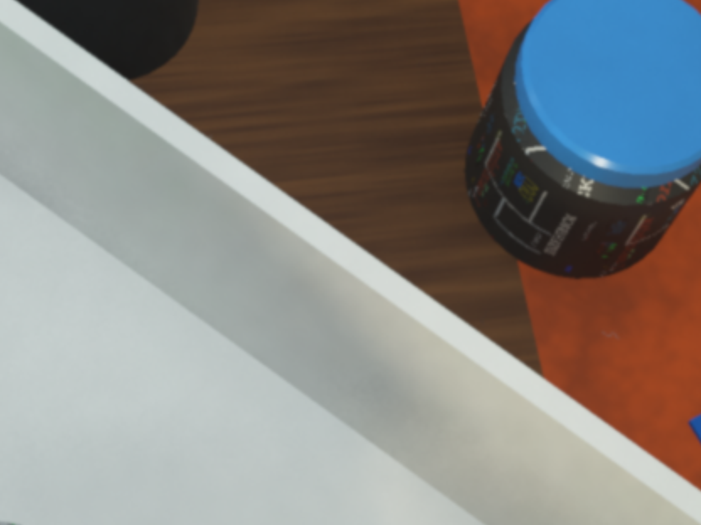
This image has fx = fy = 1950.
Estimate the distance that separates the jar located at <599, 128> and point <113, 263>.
About 19 centimeters.
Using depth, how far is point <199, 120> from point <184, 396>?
About 11 centimeters.
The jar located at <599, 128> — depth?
About 68 centimeters.
